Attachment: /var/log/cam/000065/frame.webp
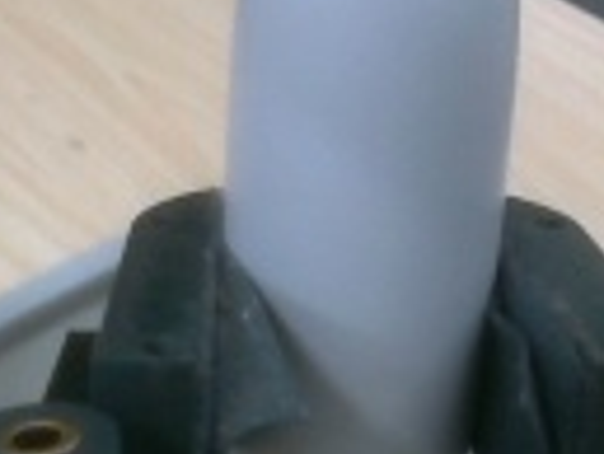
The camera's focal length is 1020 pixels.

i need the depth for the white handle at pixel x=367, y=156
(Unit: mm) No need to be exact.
The depth is 83 mm.

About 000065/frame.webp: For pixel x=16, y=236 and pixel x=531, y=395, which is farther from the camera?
pixel x=16, y=236

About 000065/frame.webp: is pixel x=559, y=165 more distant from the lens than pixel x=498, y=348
yes

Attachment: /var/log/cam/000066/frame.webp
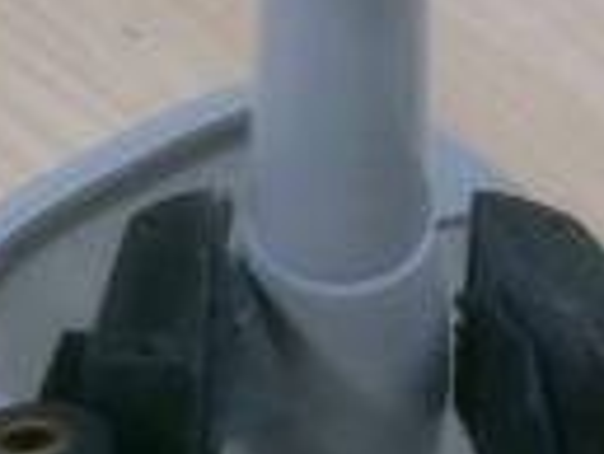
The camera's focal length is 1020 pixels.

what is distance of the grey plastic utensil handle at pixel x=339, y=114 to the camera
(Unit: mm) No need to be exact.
The depth is 82 mm.

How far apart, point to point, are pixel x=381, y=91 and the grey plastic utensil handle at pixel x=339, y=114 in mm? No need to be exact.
About 4 mm.

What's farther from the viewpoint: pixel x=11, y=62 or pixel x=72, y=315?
Pixel x=11, y=62 is the more distant one.

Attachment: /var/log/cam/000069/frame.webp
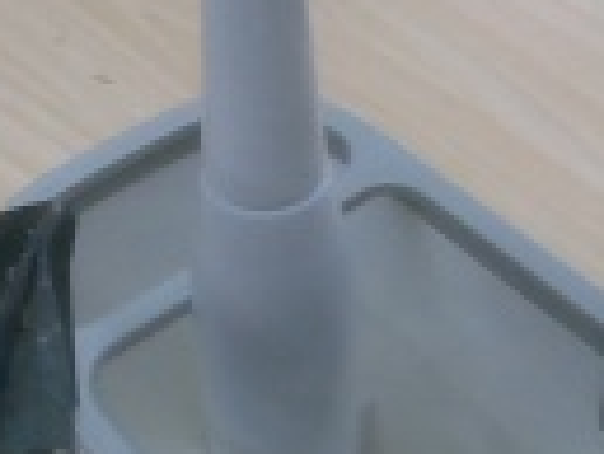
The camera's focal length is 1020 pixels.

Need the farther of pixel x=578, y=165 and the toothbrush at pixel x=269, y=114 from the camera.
The more distant is pixel x=578, y=165.

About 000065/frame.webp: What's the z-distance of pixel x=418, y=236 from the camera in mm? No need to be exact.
It's about 85 mm away.

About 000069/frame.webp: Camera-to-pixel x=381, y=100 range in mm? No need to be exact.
366 mm or so.

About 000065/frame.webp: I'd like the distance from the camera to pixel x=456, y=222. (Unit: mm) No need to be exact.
About 86 mm.

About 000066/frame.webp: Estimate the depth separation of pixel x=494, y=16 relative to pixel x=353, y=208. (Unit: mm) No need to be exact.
By about 253 mm.

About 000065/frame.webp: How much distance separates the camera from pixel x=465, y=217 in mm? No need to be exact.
The depth is 87 mm.

